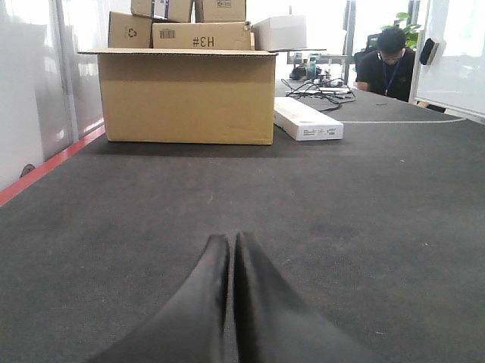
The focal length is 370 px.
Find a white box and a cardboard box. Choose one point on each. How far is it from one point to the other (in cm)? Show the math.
White box: pixel (305, 124), depth: about 104.8 cm
Cardboard box: pixel (199, 96), depth: about 95.2 cm
Offset across the image: about 29.5 cm
Depth offset = 104.8 - 95.2 = 9.6 cm
Straight-line distance = sqrt(offset across the image^2 + depth offset^2) = sqrt(29.5^2 + 9.6^2) = 31.0 cm
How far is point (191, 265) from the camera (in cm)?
45.1
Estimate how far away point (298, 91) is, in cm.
213.2
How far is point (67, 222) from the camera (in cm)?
55.8
